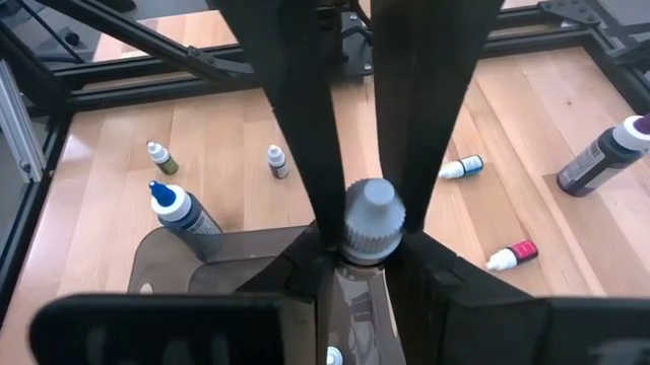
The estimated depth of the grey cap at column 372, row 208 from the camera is 3in.
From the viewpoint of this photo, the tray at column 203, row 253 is 12in away.
